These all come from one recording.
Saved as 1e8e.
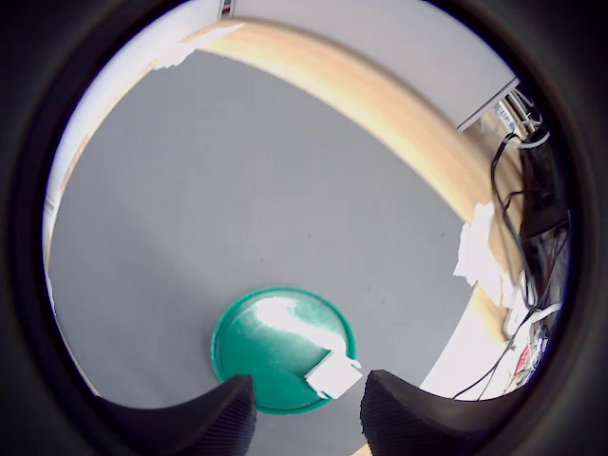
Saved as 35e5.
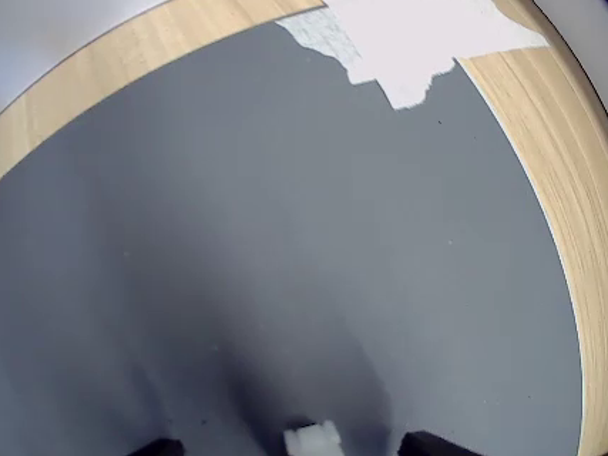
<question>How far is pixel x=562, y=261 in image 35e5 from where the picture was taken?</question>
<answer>102 millimeters</answer>
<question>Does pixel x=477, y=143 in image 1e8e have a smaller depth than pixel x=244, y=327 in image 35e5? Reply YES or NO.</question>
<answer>NO</answer>
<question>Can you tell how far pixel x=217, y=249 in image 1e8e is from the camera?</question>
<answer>150 millimeters</answer>
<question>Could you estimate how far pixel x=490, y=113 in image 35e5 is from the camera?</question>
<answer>107 millimeters</answer>
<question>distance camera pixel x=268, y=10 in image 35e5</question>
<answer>106 millimeters</answer>
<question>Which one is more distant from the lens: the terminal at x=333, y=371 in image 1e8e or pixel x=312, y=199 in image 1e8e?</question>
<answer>Pixel x=312, y=199 in image 1e8e</answer>
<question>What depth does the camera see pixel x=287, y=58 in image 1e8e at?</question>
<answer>188 millimeters</answer>
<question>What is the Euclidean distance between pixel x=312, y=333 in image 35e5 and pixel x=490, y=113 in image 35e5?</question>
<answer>84 millimeters</answer>
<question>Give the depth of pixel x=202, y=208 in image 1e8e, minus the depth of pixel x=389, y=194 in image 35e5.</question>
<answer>54 millimeters</answer>
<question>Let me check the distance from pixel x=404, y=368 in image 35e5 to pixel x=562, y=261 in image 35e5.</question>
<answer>67 millimeters</answer>
